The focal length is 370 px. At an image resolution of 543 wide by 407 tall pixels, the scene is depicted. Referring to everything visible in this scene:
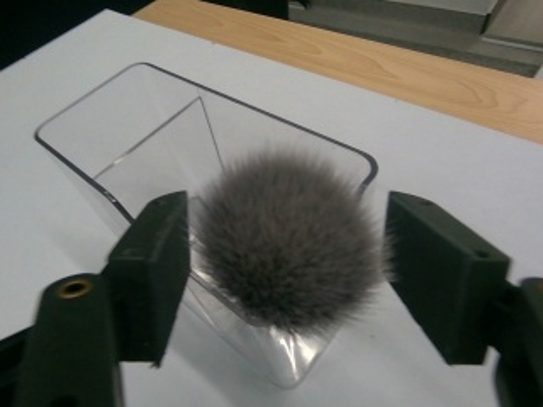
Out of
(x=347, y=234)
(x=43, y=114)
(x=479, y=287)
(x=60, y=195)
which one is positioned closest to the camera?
(x=347, y=234)

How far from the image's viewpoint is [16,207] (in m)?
0.265

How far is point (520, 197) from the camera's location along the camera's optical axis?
0.222 m

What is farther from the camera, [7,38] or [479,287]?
[7,38]

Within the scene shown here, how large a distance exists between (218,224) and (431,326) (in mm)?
61

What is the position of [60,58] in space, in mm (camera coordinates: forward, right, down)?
(398, -236, -162)

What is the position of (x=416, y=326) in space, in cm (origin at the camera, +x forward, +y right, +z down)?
(18.3, 7.0, 6.0)

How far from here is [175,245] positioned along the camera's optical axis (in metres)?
0.081

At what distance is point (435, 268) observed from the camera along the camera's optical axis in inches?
3.17

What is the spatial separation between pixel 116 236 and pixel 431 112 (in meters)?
0.239

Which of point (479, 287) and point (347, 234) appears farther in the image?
point (479, 287)

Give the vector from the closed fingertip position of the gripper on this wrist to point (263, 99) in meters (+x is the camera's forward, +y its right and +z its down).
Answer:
(0.199, -0.010, -0.095)

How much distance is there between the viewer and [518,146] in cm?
24.6

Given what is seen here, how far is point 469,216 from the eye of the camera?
21.8 centimetres

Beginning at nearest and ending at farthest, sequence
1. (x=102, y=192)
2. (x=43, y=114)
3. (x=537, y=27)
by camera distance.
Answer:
(x=102, y=192), (x=43, y=114), (x=537, y=27)

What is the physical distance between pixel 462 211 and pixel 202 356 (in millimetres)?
167

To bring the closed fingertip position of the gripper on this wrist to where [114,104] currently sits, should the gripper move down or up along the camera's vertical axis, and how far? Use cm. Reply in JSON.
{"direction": "up", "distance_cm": 5.3}

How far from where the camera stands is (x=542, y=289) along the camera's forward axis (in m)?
0.067

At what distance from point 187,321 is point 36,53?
0.395 metres

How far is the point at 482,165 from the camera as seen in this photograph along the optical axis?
0.786 feet

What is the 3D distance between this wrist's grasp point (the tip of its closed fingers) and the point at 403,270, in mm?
37

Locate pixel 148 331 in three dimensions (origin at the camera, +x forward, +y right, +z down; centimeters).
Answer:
(7.0, -2.4, 2.5)

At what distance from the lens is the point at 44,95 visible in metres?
0.355

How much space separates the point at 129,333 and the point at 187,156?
4.45 inches

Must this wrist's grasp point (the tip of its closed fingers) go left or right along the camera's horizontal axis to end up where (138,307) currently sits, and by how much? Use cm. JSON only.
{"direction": "left", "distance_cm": 2.8}

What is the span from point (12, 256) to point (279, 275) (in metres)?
0.257
